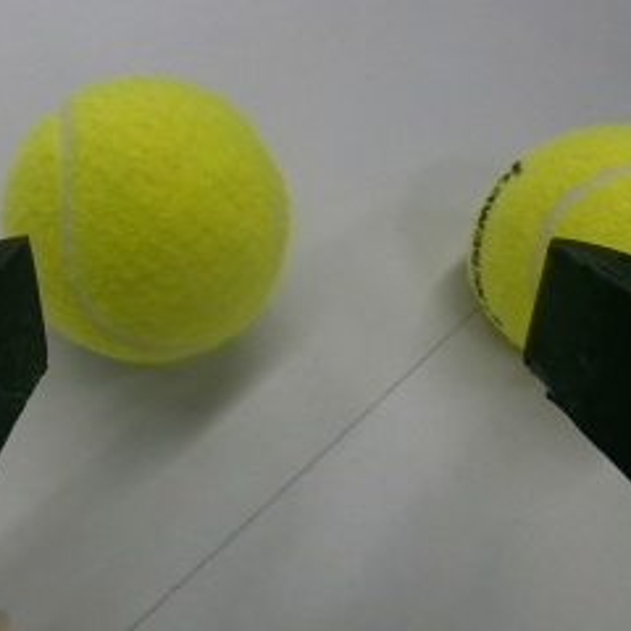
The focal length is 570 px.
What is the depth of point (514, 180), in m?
0.150
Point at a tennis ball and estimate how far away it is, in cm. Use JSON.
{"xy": [145, 201], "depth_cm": 10.6}
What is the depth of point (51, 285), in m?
0.117
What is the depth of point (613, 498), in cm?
15.8
